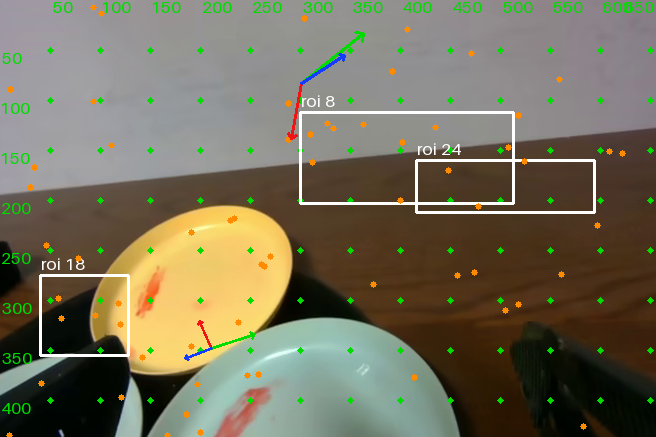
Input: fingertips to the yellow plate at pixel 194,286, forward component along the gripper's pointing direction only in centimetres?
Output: 23.2 cm
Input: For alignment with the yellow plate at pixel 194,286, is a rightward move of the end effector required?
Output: no
